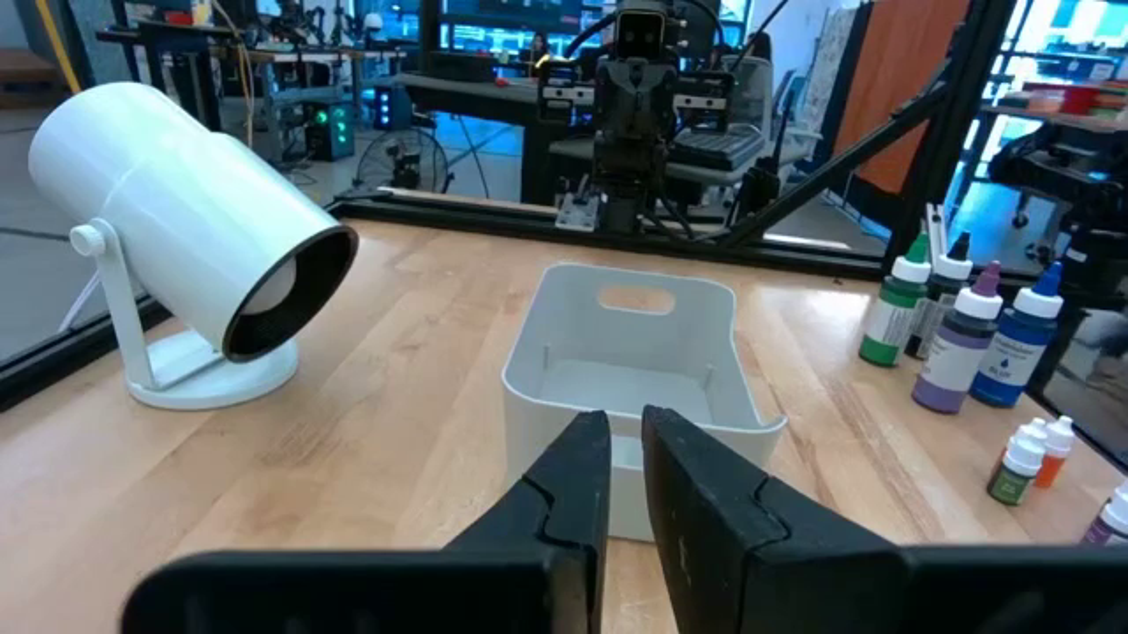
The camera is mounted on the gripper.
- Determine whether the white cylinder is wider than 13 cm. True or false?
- False
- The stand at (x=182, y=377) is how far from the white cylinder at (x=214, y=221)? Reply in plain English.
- 12.2 cm
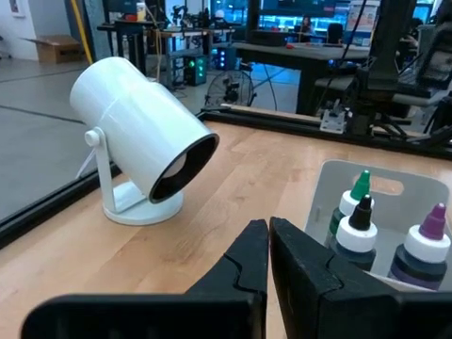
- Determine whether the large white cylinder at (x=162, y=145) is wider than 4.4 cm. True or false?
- True
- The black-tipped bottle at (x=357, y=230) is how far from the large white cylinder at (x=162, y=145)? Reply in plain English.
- 20.2 cm
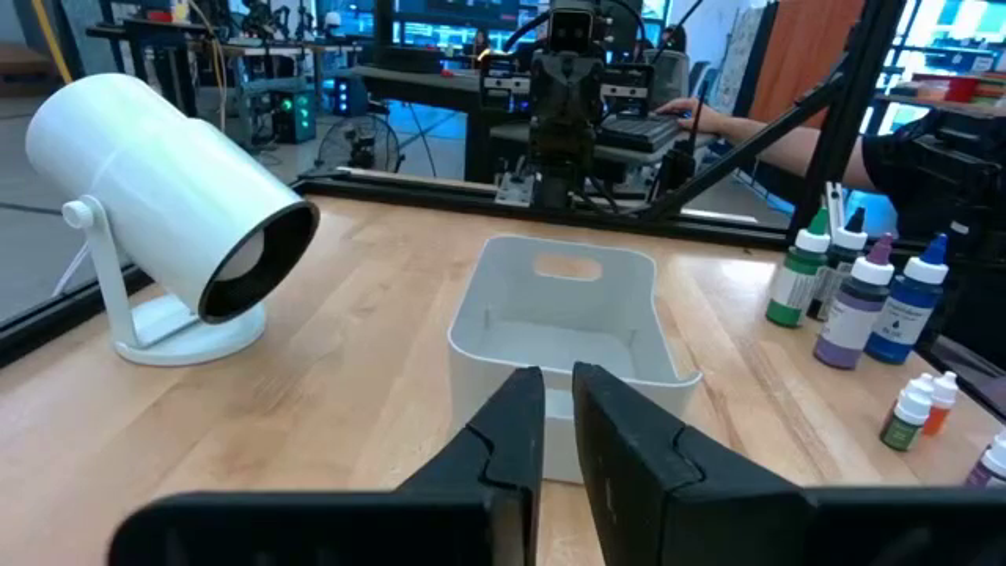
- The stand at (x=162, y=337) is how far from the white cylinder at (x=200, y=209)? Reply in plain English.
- 12.0 cm
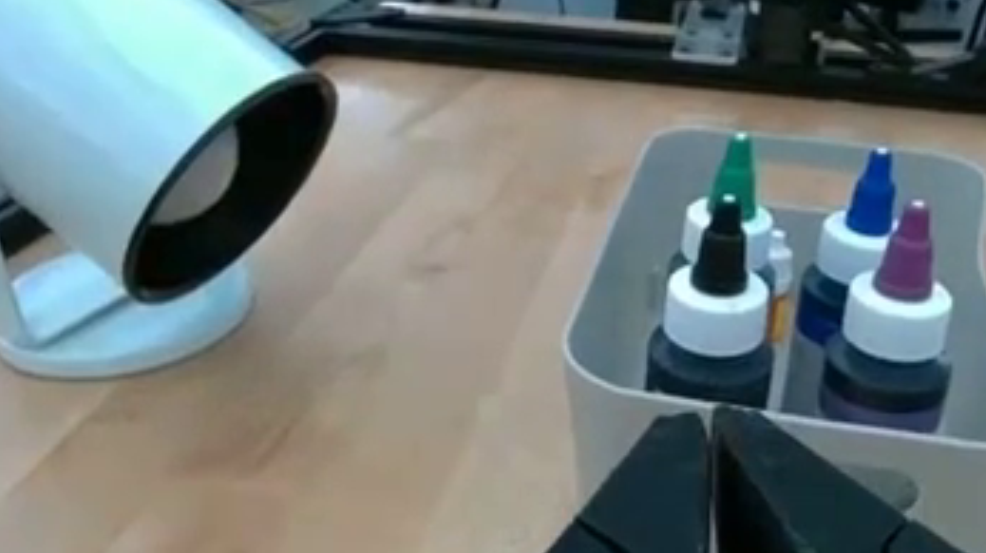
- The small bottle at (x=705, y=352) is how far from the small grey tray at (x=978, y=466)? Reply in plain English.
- 7.5 cm
